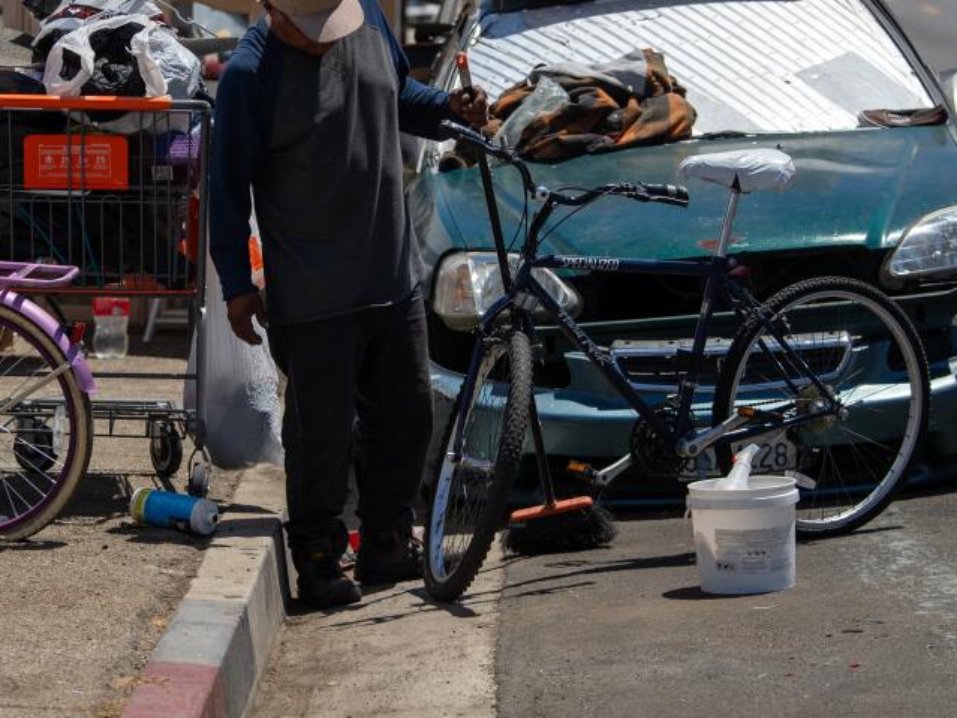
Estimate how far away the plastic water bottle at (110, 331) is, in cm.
928.9
